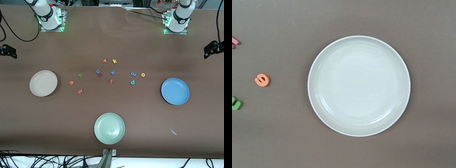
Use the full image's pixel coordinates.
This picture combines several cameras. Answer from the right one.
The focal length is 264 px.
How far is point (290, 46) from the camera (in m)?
0.516
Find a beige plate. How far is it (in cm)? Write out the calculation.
Location: (359, 86)
Edges: (307, 86), (410, 86)
Apparent span = 410 − 307 = 103 px
Real span ≈ 20.0 cm
Depth = focal length × real span / apparent span = 264 × 20.0 / 103 = 51.3 cm
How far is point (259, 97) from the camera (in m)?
0.543
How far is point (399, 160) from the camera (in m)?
0.574
